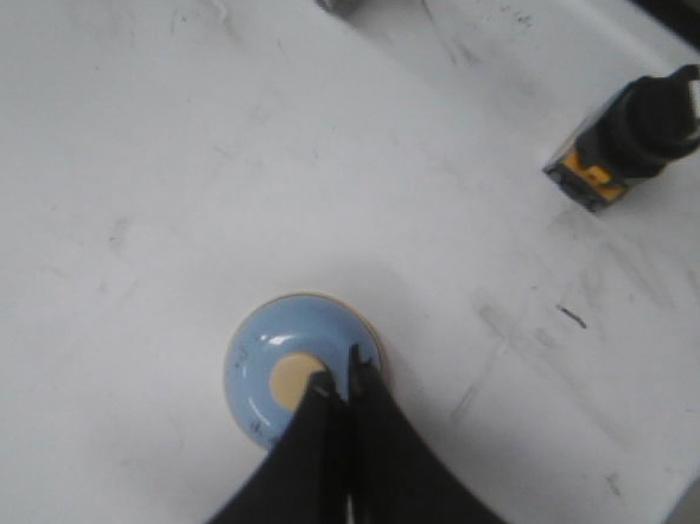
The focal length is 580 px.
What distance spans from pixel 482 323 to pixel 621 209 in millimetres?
79

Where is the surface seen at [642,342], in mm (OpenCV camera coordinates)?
(122, 33, 249)

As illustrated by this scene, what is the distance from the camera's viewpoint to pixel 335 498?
8.4cm

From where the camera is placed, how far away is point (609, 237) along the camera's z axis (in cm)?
25.4

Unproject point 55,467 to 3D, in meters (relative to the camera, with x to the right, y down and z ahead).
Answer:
(-0.114, 0.079, 0.225)

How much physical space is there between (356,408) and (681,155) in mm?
162

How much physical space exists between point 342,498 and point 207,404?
150 millimetres

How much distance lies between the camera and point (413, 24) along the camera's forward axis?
10.24 inches

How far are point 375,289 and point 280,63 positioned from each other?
107mm

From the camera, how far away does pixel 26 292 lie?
0.764ft

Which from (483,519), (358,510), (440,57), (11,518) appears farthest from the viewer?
(440,57)

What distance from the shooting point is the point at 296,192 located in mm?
246

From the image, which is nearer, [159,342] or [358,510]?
[358,510]

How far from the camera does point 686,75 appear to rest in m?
0.187

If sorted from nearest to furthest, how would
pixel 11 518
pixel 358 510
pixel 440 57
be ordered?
1. pixel 358 510
2. pixel 11 518
3. pixel 440 57

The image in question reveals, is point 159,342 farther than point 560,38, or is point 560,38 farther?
point 560,38

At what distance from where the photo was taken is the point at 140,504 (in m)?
0.226

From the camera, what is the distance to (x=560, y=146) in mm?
257

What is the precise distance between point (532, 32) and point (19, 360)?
256 mm

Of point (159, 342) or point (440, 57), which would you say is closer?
point (159, 342)

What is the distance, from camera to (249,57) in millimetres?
253

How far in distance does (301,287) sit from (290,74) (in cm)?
9.3

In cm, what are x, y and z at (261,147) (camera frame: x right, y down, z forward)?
(-3.8, -4.9, 24.8)
